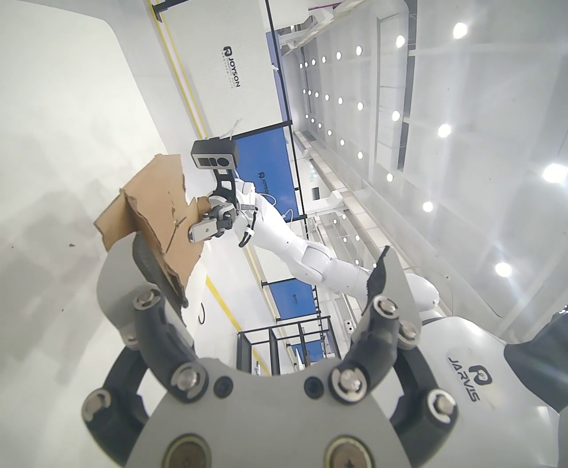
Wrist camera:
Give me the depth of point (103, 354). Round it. 9in
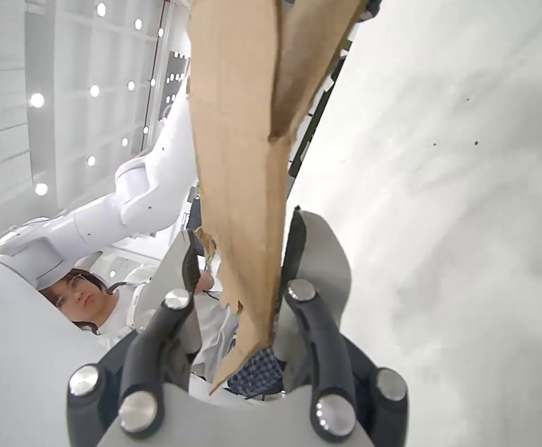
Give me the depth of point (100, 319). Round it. 29in
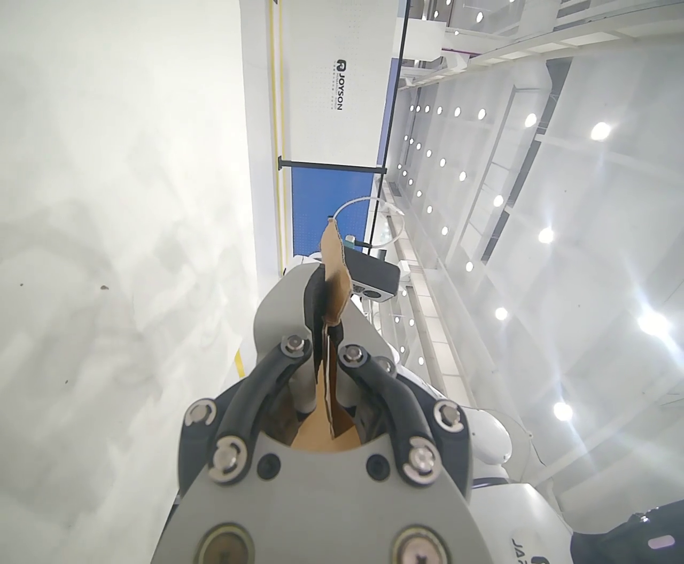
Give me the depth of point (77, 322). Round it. 7in
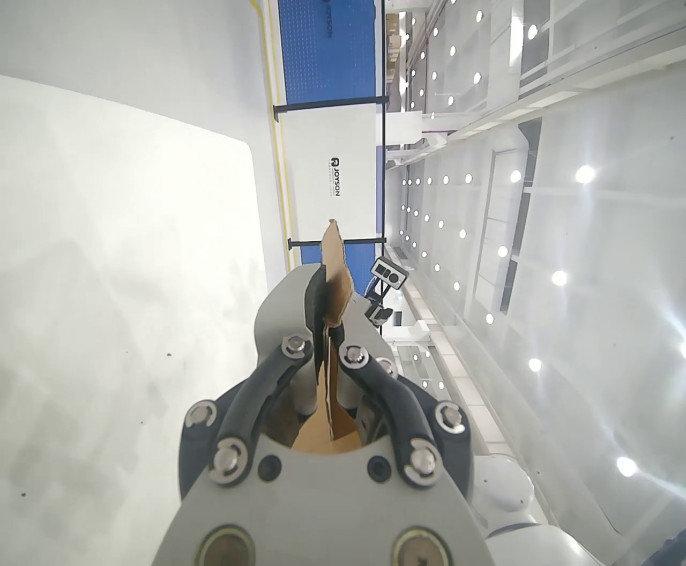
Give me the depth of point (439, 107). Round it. 239in
